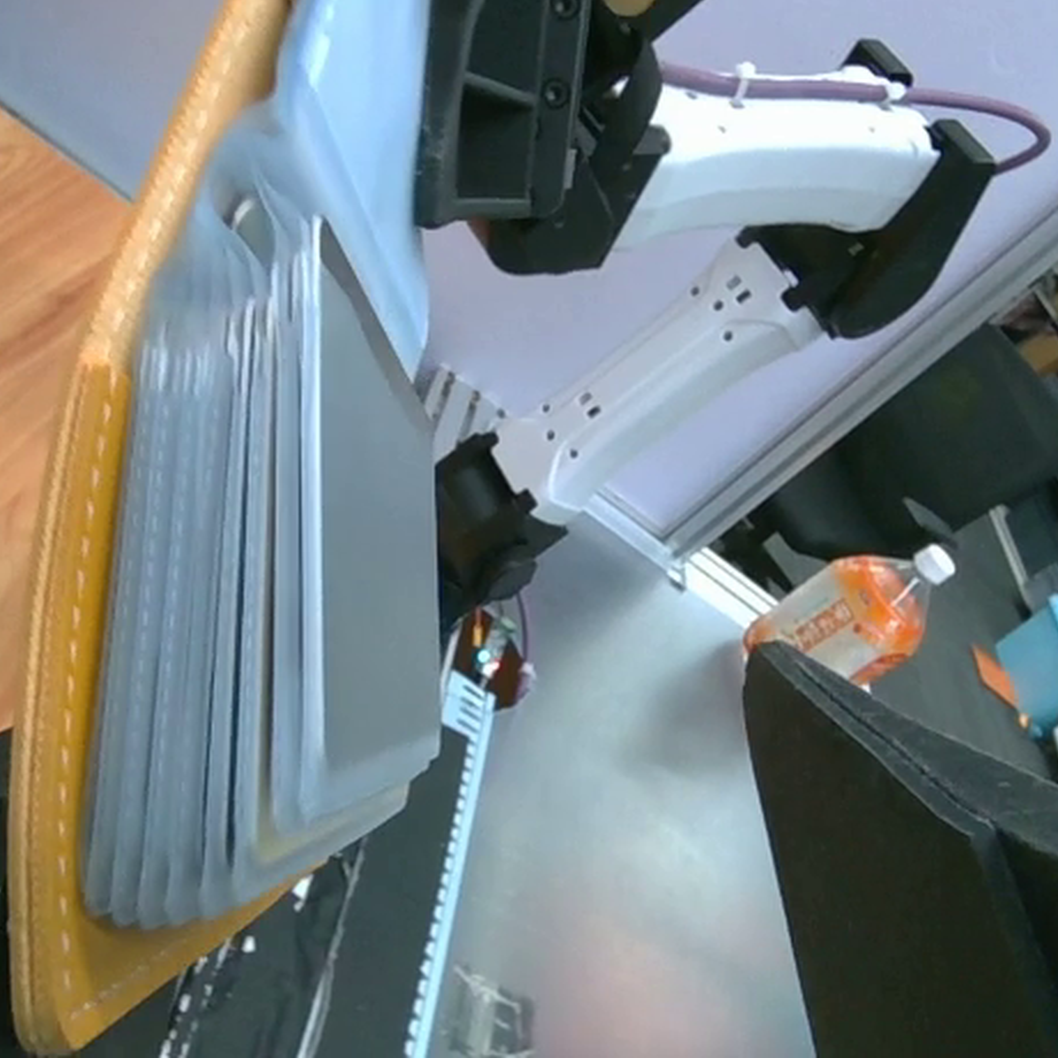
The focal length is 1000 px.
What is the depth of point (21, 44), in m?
0.812
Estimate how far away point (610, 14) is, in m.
0.306
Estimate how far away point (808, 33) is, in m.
0.727
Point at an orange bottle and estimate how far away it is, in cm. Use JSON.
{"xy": [849, 619], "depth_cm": 87.4}
